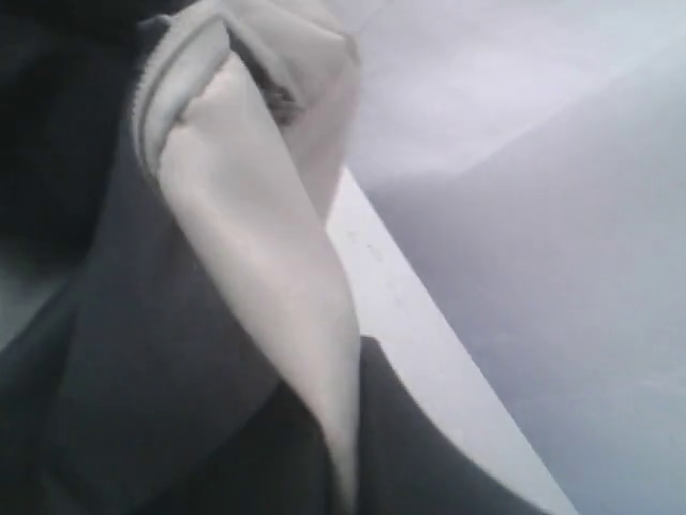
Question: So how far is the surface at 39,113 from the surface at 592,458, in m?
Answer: 0.577m

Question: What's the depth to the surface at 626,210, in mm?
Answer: 411mm

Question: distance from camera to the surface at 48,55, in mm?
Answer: 161mm

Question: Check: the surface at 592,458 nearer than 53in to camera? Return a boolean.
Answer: true

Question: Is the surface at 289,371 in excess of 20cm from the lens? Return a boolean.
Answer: false

